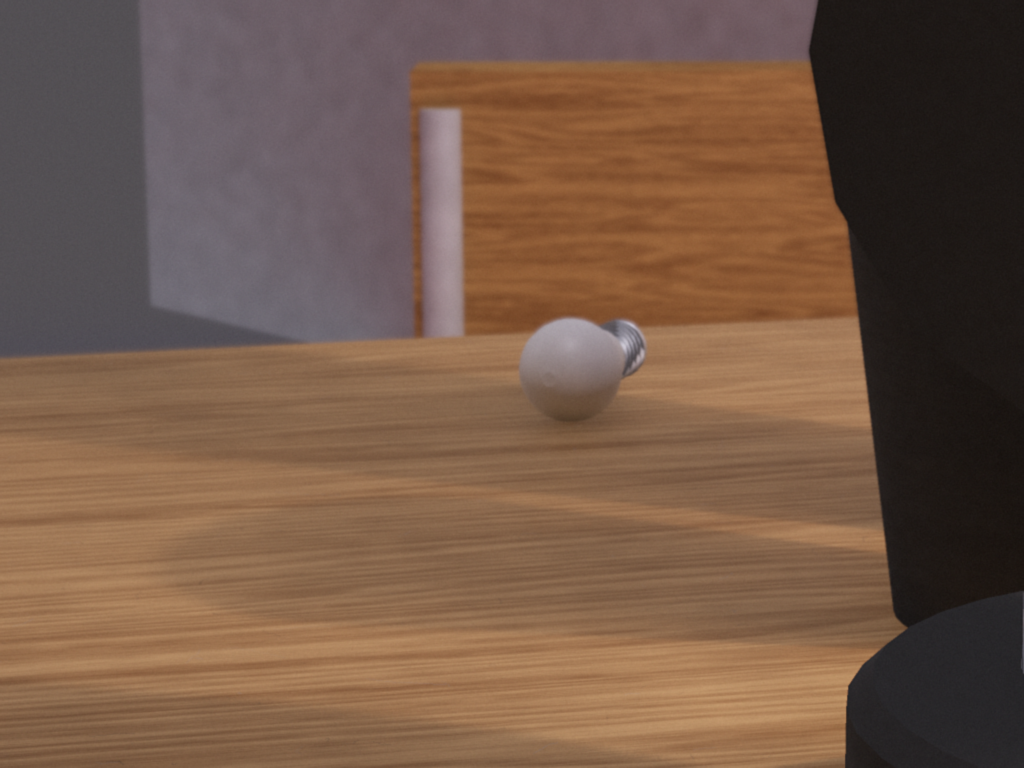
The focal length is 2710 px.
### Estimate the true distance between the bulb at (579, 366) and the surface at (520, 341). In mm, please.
132 mm.

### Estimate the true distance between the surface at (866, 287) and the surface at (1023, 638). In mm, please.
140 mm.

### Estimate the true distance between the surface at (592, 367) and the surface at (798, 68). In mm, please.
1087 mm.

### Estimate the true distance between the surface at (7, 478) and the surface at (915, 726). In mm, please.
355 mm.

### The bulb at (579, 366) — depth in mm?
738 mm.

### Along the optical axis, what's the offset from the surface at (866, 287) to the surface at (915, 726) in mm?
-150 mm.

